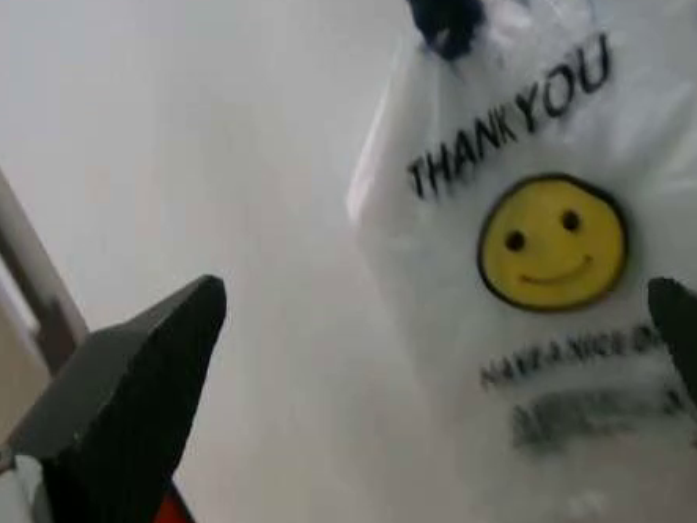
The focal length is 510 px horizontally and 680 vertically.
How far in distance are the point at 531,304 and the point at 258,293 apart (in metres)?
0.342

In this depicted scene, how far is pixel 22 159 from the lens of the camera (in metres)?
0.861

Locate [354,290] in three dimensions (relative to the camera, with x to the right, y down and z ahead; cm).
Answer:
(0.7, 2.4, 55.3)

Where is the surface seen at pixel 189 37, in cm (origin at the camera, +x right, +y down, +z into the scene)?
(-17.2, -18.2, 57.2)

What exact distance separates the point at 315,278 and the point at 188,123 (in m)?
0.206

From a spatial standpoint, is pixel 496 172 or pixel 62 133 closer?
pixel 496 172

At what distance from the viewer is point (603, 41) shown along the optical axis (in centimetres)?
31.8

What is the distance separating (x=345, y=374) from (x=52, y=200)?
21.97 inches

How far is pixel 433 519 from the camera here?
596mm

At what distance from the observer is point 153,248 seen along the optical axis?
736mm

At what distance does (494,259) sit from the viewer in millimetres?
435

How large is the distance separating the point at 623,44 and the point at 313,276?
361mm

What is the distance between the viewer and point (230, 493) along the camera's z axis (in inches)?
33.26

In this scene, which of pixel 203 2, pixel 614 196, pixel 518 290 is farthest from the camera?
pixel 203 2

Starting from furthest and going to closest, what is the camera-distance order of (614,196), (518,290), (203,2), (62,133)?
1. (62,133)
2. (203,2)
3. (518,290)
4. (614,196)

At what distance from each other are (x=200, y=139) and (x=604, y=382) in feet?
1.549

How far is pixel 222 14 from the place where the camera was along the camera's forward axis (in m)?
0.538

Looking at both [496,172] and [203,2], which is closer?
[496,172]

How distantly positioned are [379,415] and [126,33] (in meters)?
0.449

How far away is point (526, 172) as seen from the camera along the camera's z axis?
1.270 ft

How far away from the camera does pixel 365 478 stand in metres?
0.641

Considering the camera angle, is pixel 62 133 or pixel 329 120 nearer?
pixel 329 120

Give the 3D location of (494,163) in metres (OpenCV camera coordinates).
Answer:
(0.119, -0.060, 0.409)
